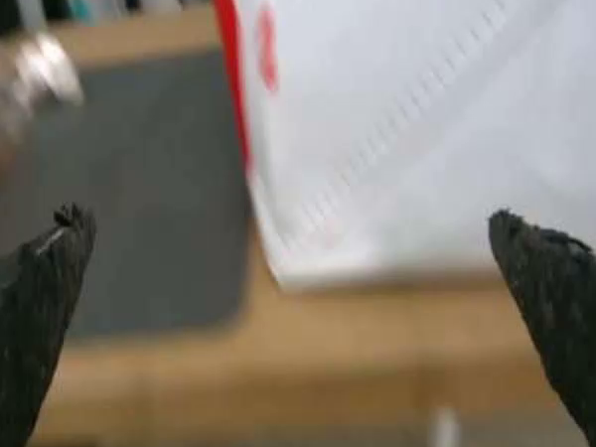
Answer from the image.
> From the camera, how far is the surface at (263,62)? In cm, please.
18.8 centimetres
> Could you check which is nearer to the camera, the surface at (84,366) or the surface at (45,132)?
The surface at (84,366)
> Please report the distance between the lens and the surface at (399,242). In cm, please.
19.8 centimetres
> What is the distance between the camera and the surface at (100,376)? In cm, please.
18.7 centimetres
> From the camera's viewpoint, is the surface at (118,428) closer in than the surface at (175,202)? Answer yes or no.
Yes
